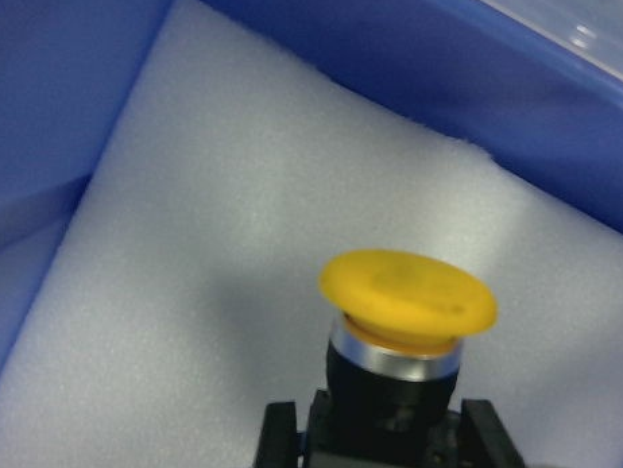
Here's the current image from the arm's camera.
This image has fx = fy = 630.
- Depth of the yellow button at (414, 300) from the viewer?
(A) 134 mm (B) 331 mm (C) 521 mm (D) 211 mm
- A
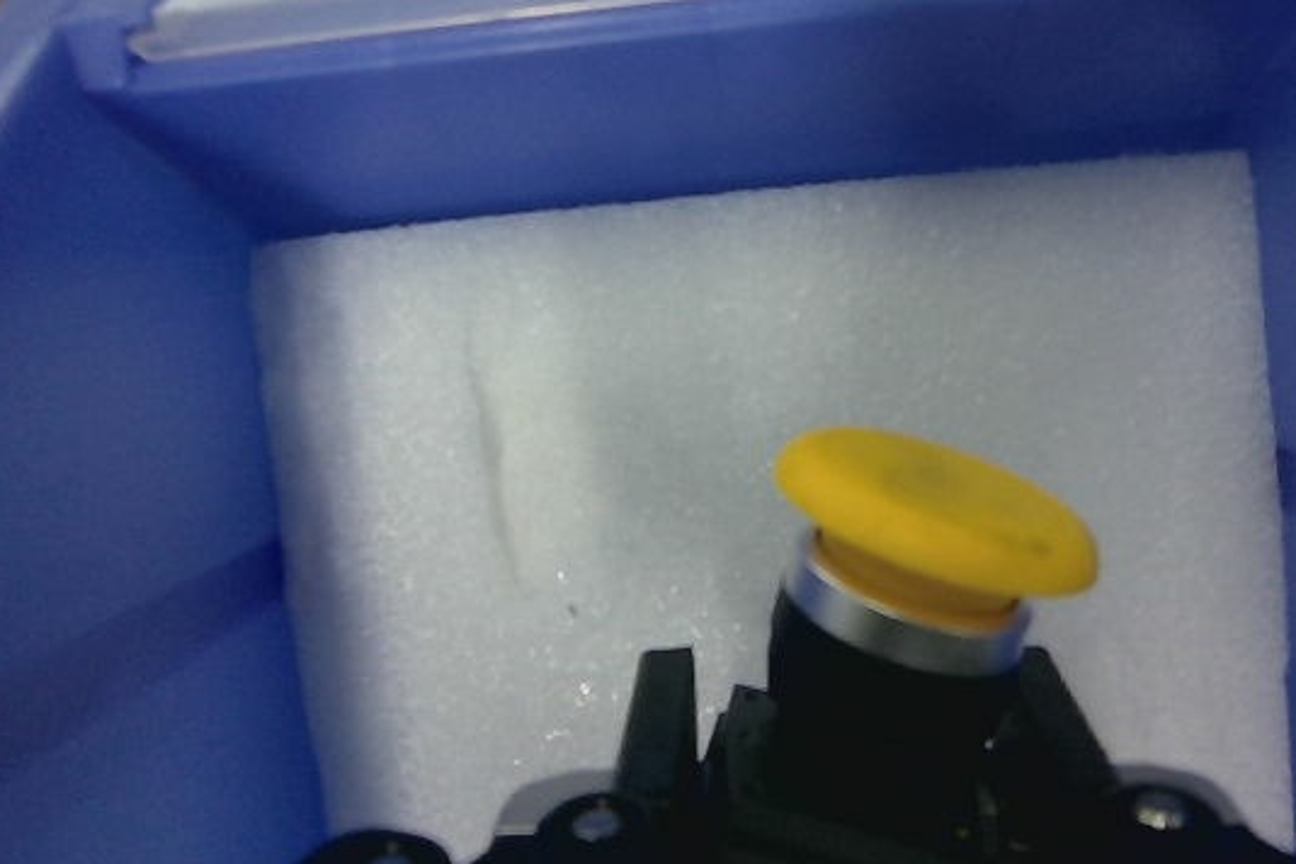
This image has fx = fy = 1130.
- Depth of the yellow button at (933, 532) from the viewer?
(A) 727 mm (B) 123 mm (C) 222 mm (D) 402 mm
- B
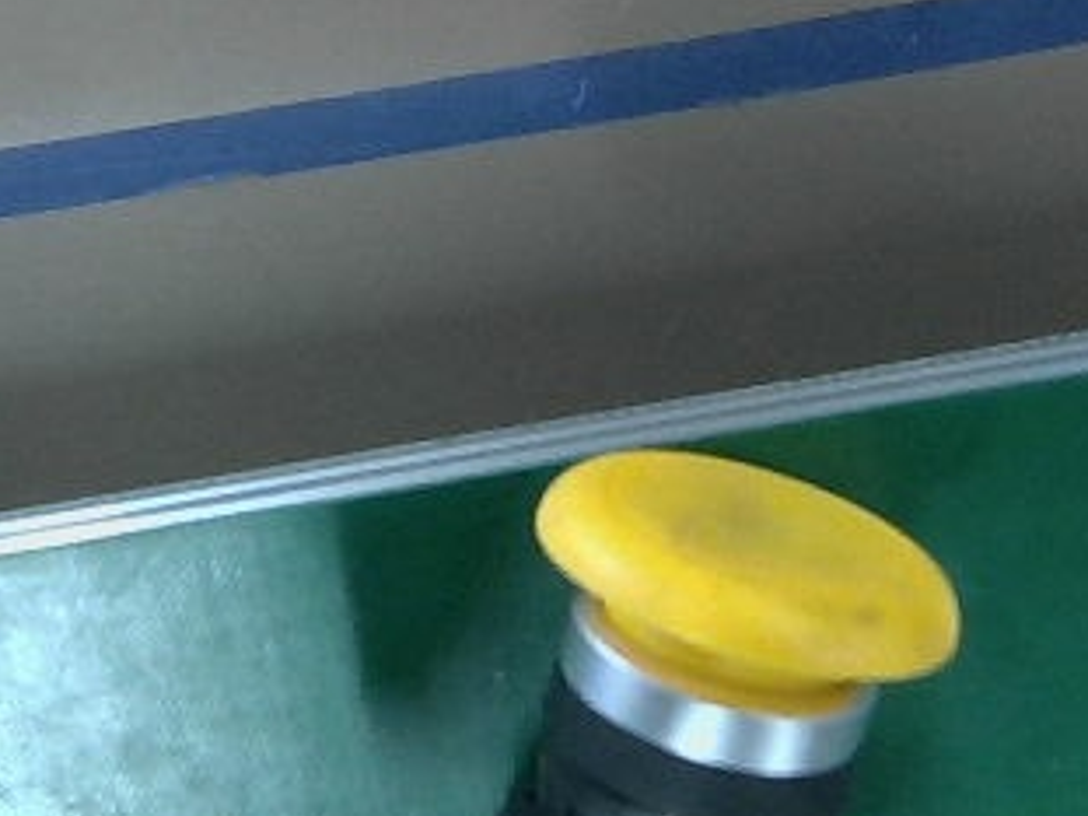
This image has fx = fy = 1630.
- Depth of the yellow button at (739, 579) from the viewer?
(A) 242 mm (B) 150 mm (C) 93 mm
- B
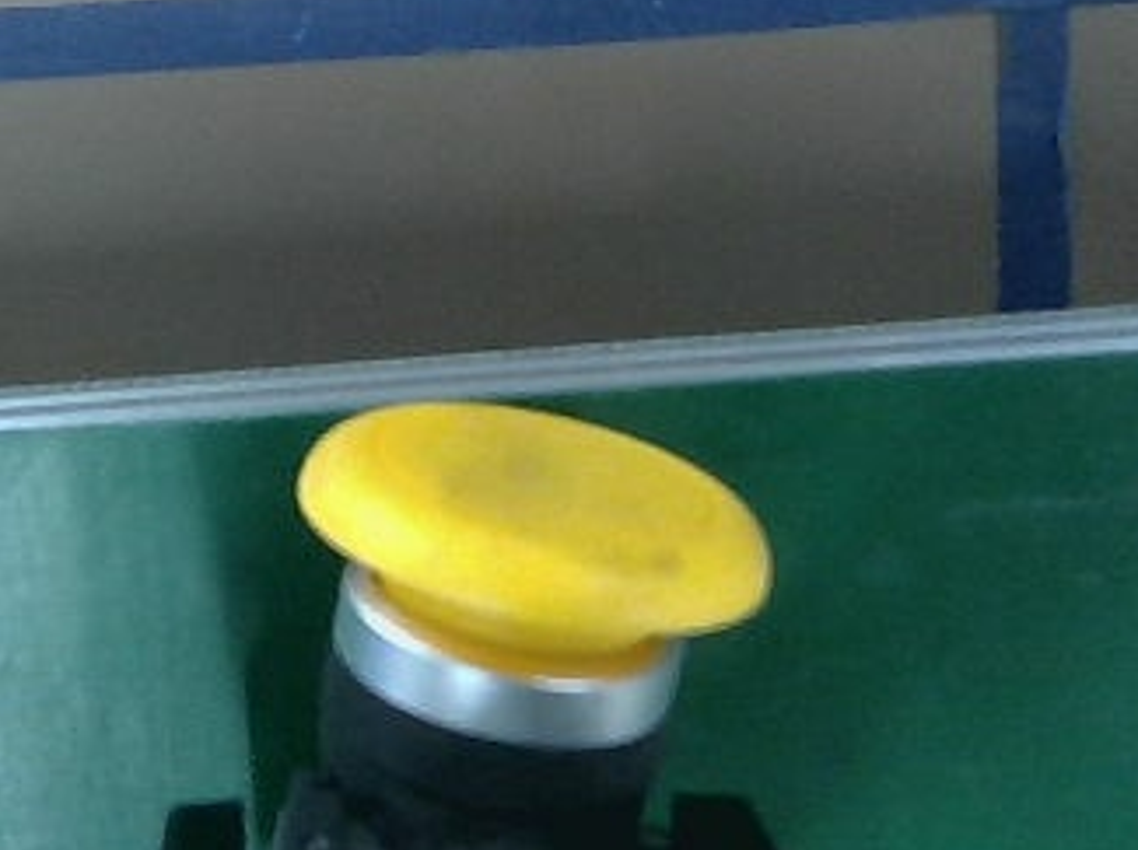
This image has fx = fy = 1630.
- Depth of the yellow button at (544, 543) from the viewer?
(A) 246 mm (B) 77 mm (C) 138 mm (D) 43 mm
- C
